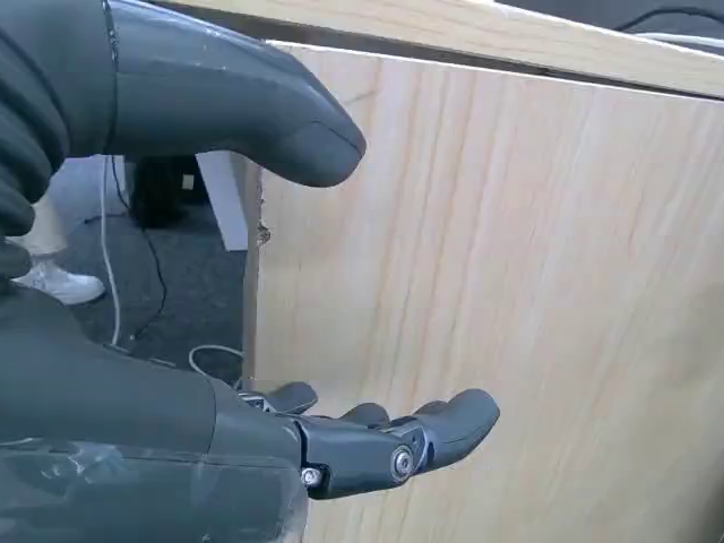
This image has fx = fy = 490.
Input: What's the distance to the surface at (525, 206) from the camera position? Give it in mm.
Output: about 210 mm
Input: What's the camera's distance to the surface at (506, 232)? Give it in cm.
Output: about 21 cm
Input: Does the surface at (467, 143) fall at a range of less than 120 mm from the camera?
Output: no
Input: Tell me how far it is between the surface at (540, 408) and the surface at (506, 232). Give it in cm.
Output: about 13 cm
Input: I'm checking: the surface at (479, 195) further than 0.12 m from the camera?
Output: yes
